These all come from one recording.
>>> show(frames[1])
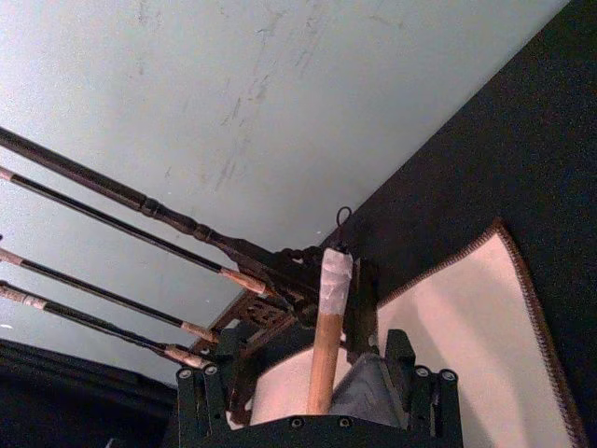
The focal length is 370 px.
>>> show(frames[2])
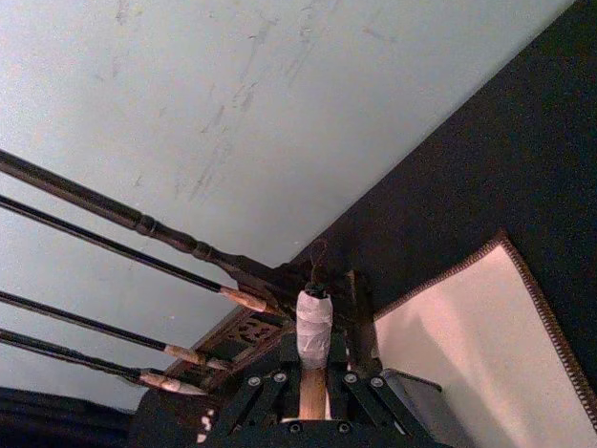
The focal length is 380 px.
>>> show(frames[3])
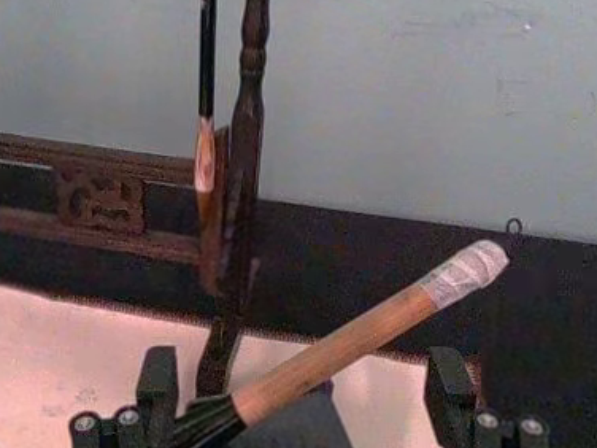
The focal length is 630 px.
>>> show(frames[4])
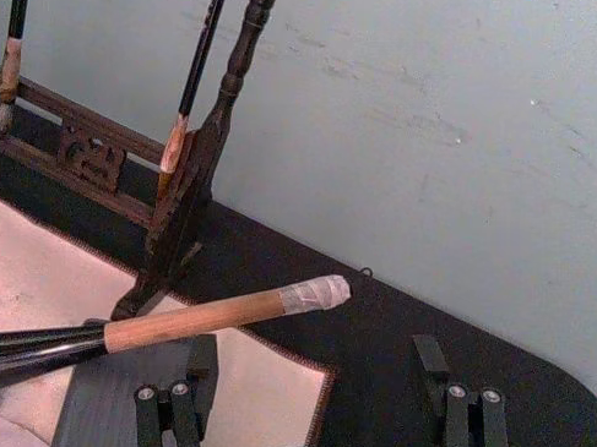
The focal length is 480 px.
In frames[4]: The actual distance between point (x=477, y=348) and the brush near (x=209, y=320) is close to twelve inches.
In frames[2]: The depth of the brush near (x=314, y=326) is five inches.
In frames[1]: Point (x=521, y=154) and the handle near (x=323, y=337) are seven inches apart.
